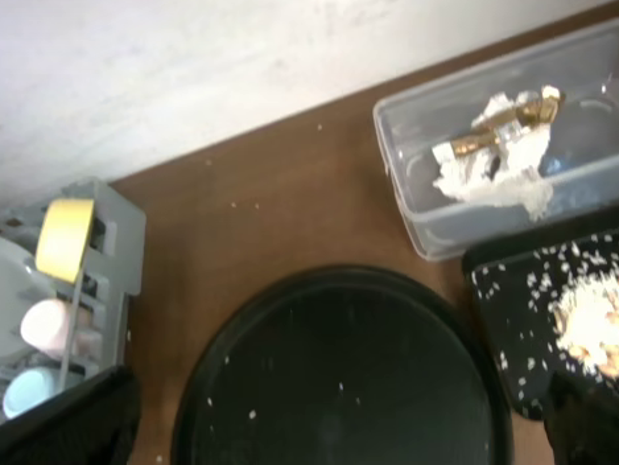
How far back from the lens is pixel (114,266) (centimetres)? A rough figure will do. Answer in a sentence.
The camera sees pixel (114,266) at a depth of 62 cm.

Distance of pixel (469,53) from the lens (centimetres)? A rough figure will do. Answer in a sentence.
The distance from the camera to pixel (469,53) is 67 cm.

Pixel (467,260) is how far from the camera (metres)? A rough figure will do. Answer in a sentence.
The camera is separated from pixel (467,260) by 0.47 m.

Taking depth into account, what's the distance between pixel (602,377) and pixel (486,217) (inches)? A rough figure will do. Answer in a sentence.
The distance of pixel (602,377) from pixel (486,217) is about 7 in.

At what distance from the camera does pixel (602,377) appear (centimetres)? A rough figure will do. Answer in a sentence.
Measured from the camera, pixel (602,377) is 38 cm away.

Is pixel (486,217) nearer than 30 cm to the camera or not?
No

